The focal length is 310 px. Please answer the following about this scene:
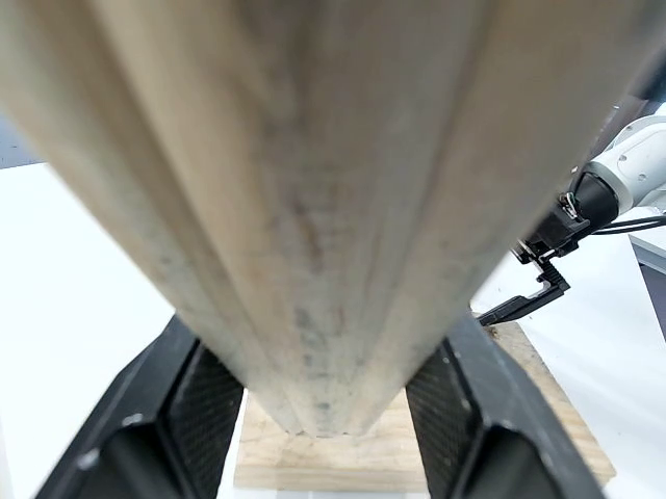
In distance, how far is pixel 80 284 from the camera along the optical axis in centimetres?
24.9

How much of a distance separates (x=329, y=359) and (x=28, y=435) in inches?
8.19

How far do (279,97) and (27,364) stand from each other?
0.857ft

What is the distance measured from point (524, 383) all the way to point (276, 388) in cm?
5.2

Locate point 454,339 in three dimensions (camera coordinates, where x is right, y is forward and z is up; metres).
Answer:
(0.024, 0.062, -0.015)

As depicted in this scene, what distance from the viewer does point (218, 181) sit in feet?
0.11

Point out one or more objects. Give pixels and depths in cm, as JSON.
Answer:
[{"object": "leaning leg", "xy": [313, 208], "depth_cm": 3.4}]

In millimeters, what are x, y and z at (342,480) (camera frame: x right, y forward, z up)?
(4, 135, -92)

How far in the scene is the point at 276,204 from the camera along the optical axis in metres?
0.03

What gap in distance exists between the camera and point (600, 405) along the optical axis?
28.7 cm

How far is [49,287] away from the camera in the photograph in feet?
0.79

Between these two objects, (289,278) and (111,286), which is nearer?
(289,278)

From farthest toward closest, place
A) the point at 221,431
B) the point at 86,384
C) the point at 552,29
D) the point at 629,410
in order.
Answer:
the point at 629,410
the point at 86,384
the point at 221,431
the point at 552,29

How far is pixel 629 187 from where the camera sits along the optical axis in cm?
24.5

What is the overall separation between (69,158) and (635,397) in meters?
0.45

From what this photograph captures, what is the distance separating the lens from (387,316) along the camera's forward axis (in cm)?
5.1

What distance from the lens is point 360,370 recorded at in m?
0.06

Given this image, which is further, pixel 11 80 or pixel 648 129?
pixel 648 129
